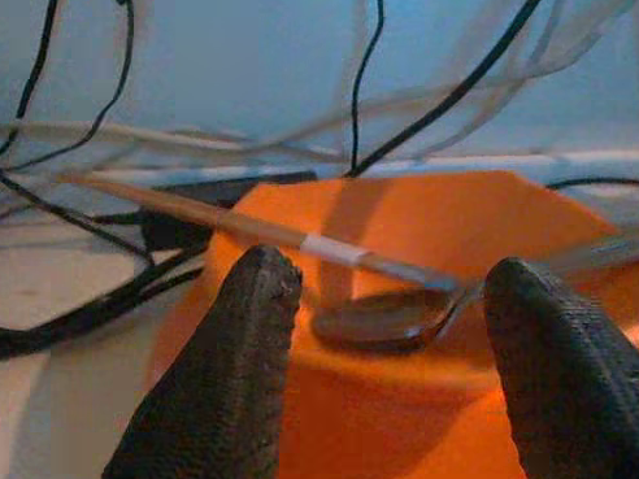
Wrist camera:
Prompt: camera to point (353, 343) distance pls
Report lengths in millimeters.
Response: Depth: 239mm.

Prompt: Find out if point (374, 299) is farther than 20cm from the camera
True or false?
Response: True

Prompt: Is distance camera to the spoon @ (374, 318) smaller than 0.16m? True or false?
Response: False

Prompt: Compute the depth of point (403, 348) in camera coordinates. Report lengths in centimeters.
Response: Close to 23.5cm.

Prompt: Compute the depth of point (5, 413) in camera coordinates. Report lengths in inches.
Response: 9.5in, roughly.

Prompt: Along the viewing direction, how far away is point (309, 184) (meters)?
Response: Looks like 0.308m.

